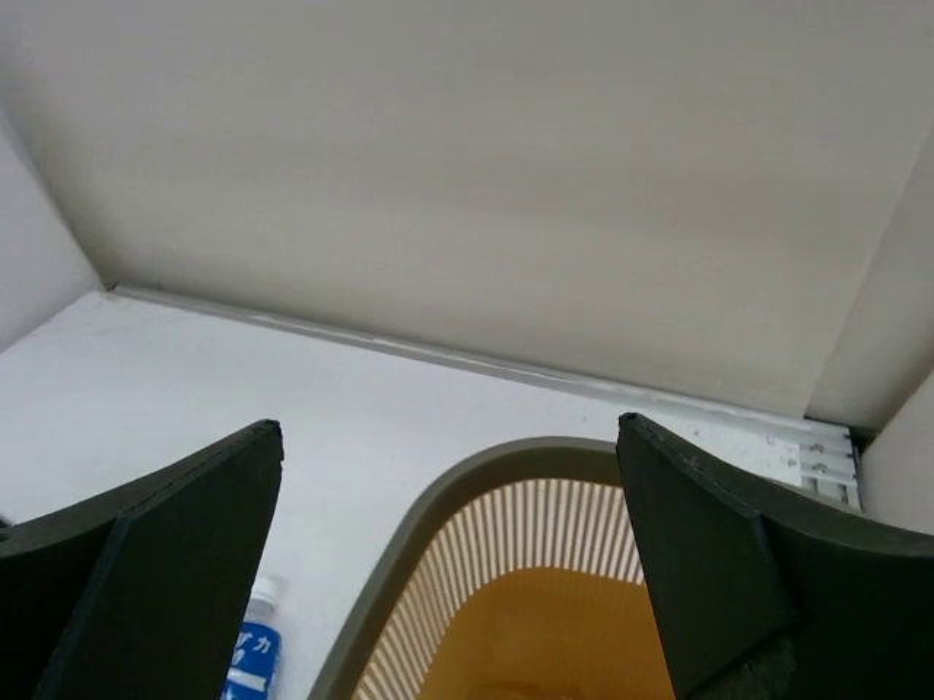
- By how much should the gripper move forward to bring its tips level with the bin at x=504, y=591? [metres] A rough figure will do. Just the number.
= 0.03
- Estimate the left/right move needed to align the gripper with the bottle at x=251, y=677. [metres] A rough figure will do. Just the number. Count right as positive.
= -0.17
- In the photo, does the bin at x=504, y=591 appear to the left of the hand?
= nope
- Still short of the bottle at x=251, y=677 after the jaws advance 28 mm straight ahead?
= nope
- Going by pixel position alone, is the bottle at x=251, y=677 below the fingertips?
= yep
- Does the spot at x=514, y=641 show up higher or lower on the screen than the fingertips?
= lower
